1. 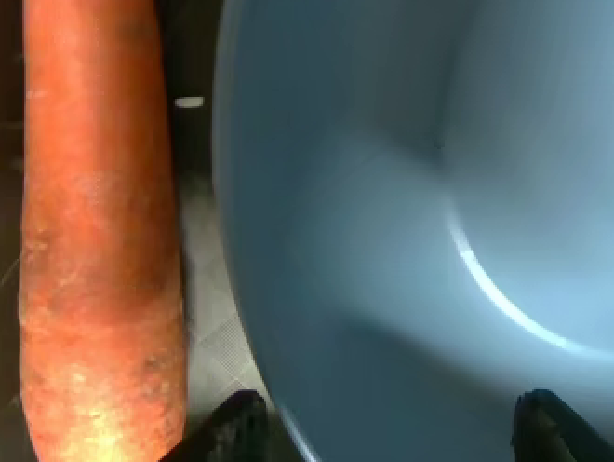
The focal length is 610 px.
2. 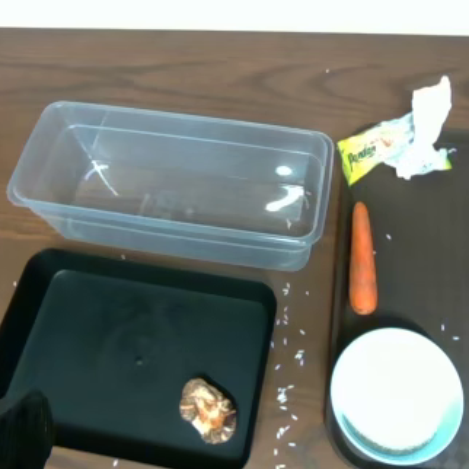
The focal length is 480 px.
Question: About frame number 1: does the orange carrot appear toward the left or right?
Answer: left

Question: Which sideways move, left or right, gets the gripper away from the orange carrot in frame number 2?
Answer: left

